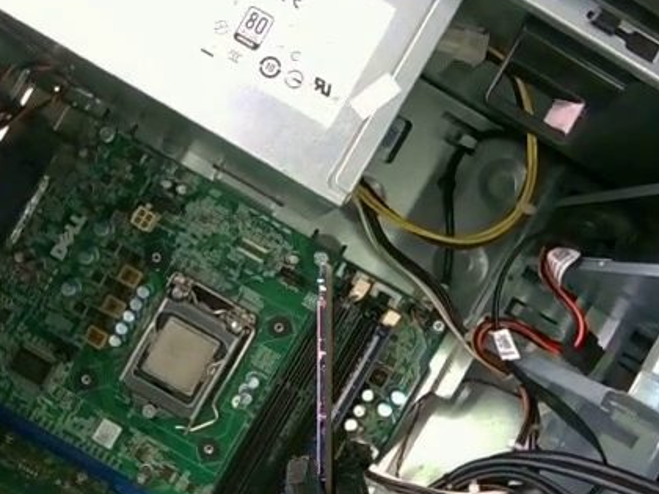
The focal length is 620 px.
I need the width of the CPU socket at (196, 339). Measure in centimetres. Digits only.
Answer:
4.8
